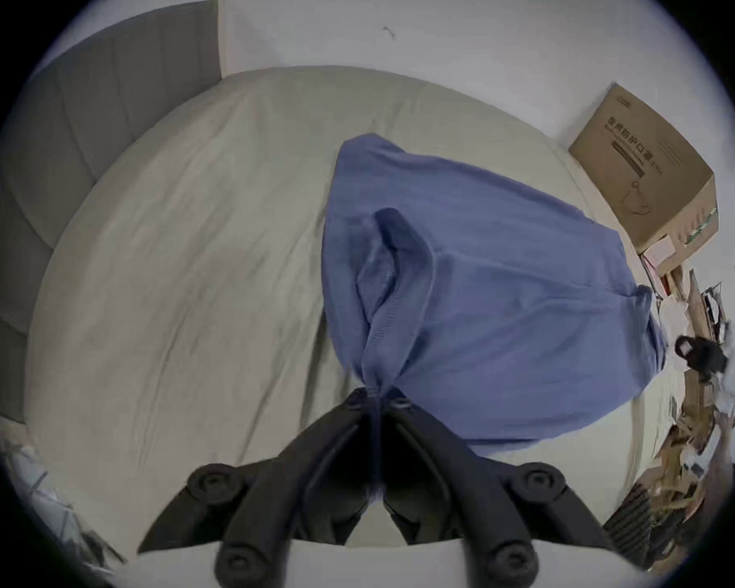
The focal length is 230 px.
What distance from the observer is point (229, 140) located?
236mm

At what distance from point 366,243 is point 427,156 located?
0.171 metres

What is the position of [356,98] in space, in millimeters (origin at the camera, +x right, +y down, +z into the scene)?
(-26, -388, 344)

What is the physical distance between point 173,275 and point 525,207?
0.412 meters

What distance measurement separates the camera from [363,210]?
0.203 m

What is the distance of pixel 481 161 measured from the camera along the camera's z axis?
11.50 inches

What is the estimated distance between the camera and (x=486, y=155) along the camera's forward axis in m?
0.309

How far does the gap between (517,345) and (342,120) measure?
1.222 ft

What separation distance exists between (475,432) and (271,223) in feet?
0.784

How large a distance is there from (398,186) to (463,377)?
0.644ft

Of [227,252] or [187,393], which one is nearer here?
[187,393]

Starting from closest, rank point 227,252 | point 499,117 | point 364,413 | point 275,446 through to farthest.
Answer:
point 364,413 < point 275,446 < point 227,252 < point 499,117

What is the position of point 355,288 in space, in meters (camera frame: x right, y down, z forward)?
(-0.009, -0.004, 0.168)

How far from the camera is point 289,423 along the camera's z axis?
0.122 m

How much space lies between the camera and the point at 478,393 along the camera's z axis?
0.156 m

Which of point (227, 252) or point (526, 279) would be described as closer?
point (227, 252)

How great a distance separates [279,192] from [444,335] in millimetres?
196

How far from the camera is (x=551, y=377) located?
0.555 ft

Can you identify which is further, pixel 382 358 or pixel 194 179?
pixel 194 179

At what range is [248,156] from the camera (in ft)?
0.722

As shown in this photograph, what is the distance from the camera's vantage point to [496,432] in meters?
0.145

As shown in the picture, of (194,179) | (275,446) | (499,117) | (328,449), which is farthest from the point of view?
(499,117)

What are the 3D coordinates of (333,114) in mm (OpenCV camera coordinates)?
(-56, -286, 290)
